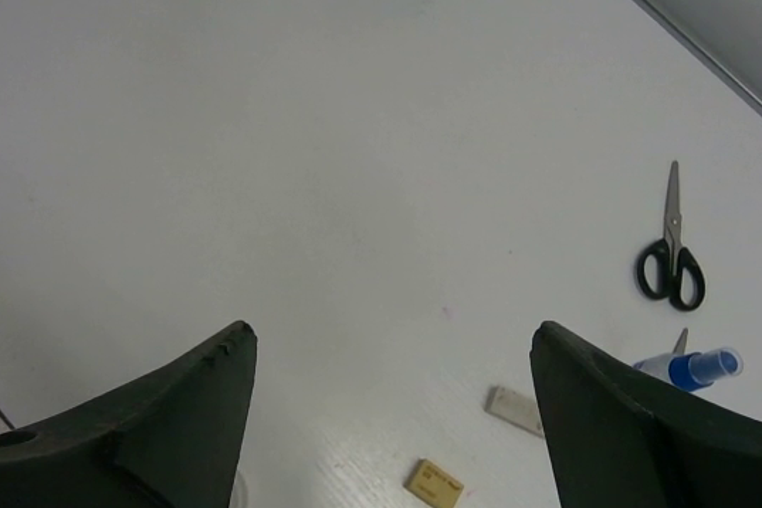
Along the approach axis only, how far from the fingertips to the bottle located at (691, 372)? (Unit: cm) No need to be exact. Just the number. 9
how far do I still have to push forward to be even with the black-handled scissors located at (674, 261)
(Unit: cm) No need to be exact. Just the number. 23
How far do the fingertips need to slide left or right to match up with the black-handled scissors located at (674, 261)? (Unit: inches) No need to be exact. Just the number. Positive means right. 10
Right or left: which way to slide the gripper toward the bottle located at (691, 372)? right
